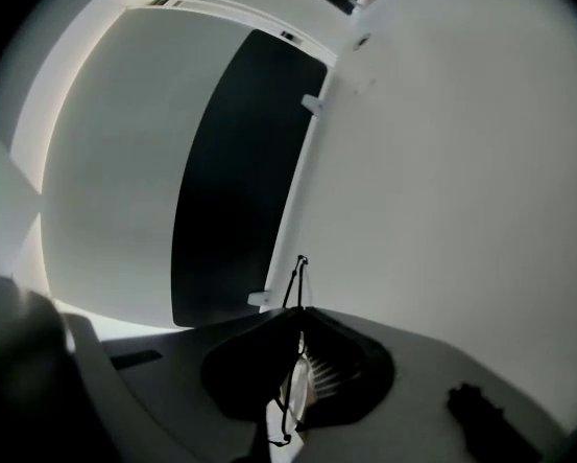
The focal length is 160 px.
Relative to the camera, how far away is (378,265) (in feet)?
0.522

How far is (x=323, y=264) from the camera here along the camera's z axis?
0.248 metres

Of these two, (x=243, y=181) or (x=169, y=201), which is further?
(x=169, y=201)

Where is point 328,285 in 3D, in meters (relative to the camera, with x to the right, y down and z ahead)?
(0.060, 0.084, 0.230)

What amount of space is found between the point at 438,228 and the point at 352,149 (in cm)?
18.3

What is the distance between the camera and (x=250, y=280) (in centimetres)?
40.3

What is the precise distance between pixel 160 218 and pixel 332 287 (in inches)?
21.80

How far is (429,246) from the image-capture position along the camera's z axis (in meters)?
0.111

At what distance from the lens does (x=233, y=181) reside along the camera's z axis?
1.080 ft

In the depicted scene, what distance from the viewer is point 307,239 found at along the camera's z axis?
306 millimetres

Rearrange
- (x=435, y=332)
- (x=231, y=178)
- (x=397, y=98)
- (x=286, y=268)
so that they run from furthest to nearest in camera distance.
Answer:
(x=286, y=268), (x=231, y=178), (x=397, y=98), (x=435, y=332)

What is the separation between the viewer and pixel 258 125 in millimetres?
315

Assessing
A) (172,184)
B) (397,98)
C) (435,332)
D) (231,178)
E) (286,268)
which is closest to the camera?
(435,332)

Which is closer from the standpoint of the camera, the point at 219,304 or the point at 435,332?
the point at 435,332

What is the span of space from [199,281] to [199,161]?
272 millimetres

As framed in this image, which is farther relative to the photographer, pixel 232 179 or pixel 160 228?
pixel 160 228

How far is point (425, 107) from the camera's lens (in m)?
0.115

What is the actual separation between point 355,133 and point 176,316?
0.573 metres

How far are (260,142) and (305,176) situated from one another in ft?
0.424

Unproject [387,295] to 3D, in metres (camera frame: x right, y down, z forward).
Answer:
(0.104, 0.069, 0.142)

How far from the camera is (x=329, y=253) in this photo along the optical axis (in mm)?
241

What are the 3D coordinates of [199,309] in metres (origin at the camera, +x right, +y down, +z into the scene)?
(-0.234, 0.203, 0.365)

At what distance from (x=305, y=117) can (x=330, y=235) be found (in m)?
0.314
